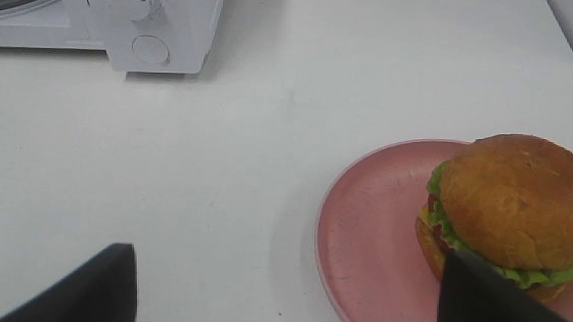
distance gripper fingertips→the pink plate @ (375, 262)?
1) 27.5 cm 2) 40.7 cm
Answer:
1
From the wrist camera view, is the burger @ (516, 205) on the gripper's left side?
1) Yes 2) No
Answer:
2
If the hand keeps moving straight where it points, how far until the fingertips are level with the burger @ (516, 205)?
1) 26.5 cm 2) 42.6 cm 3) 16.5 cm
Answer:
3
